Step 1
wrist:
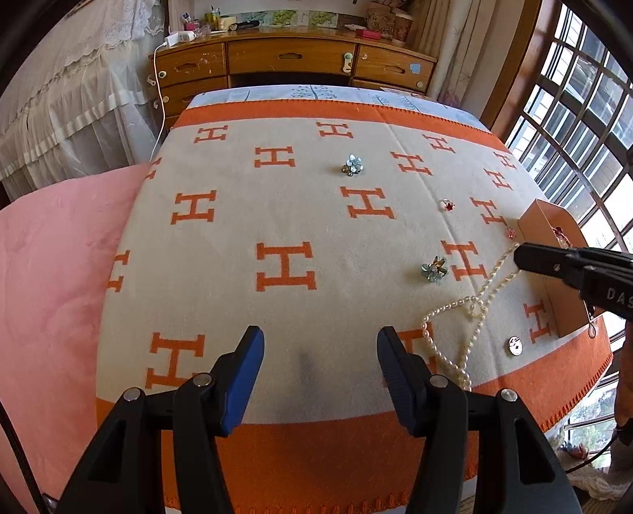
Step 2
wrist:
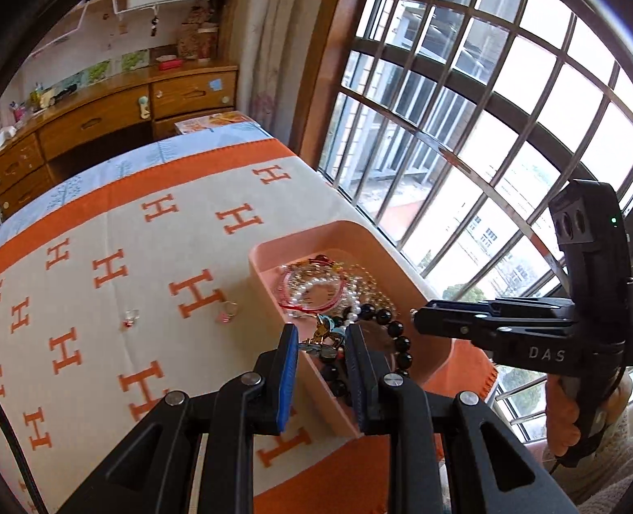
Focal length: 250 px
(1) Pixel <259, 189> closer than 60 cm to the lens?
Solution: yes
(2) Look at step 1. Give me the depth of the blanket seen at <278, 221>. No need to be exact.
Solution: 22 cm
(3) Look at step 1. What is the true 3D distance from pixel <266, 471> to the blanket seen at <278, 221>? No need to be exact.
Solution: 20 cm
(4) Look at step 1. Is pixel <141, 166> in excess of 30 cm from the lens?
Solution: yes
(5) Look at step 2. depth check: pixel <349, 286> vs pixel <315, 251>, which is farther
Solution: pixel <315, 251>
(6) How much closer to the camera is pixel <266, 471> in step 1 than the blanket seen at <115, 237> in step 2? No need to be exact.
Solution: 13 cm
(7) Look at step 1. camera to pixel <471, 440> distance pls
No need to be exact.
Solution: 12 cm
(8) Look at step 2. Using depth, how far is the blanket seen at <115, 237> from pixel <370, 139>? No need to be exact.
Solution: 76 cm
